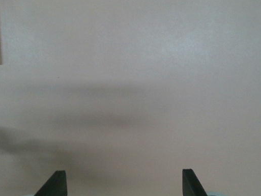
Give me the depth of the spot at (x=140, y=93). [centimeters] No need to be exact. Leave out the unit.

59

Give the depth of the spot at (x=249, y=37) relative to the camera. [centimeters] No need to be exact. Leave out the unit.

54

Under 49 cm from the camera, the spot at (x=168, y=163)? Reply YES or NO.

NO

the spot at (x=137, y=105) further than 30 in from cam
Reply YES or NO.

NO

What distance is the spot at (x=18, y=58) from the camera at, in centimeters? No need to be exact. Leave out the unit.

61

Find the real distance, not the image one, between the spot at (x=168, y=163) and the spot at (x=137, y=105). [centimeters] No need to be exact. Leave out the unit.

21

